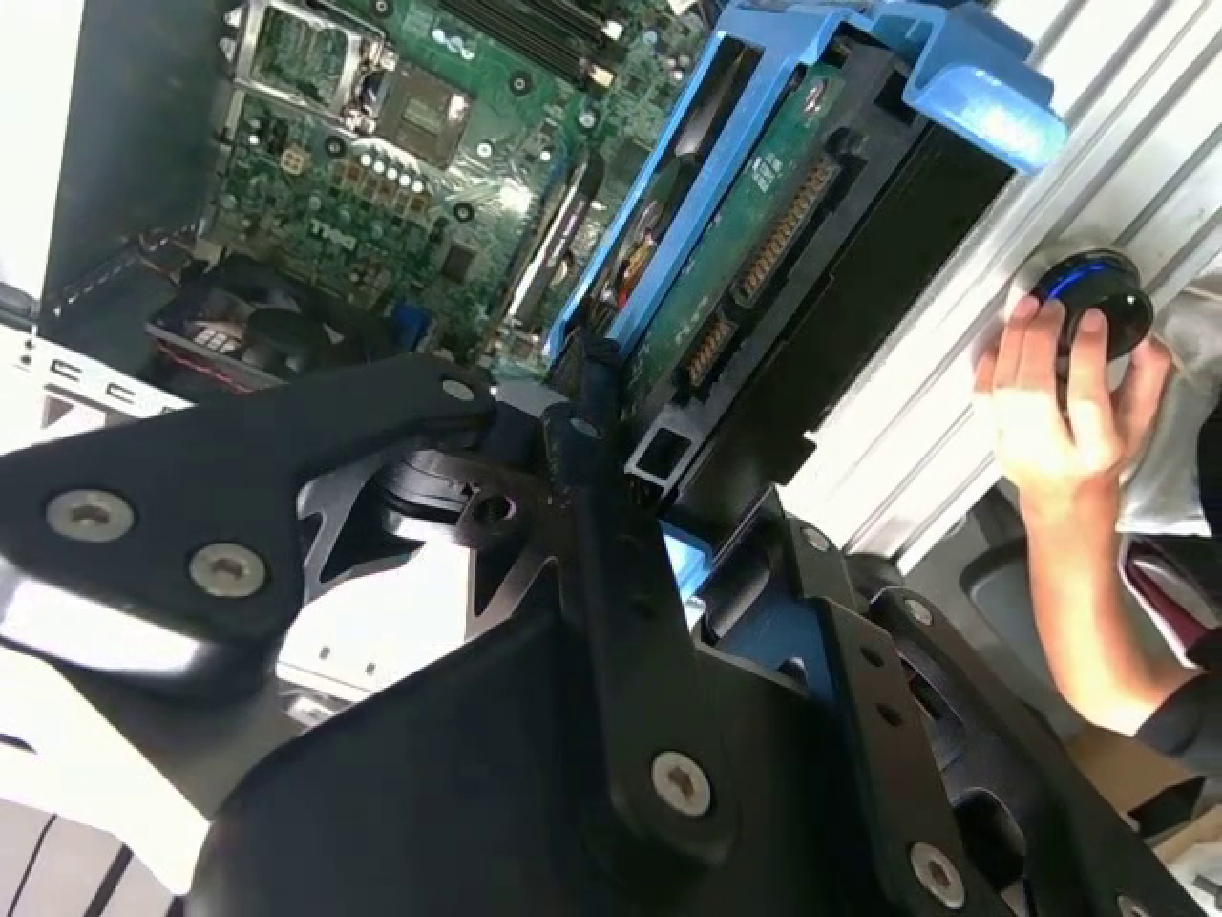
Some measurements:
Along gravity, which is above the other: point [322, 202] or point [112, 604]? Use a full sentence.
Of point [322, 202] and point [112, 604], point [112, 604] is higher.

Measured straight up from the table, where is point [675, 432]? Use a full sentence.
Point [675, 432] is 34.5 centimetres above the table.

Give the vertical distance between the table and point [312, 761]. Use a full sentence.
Measured up from the table, point [312, 761] is at 41.4 centimetres.

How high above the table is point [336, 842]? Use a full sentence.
Point [336, 842] is 42.0 centimetres above the table.

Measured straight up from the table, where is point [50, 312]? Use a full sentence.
Measured up from the table, point [50, 312] is at 15.7 centimetres.

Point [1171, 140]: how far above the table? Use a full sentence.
Measured up from the table, point [1171, 140] is at 0.0 centimetres.

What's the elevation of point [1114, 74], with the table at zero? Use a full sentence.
Relative to the table, the height of point [1114, 74] is 0.0 centimetres.

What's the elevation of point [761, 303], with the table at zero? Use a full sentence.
Relative to the table, the height of point [761, 303] is 34.3 centimetres.

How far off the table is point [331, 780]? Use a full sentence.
Measured up from the table, point [331, 780] is at 41.6 centimetres.

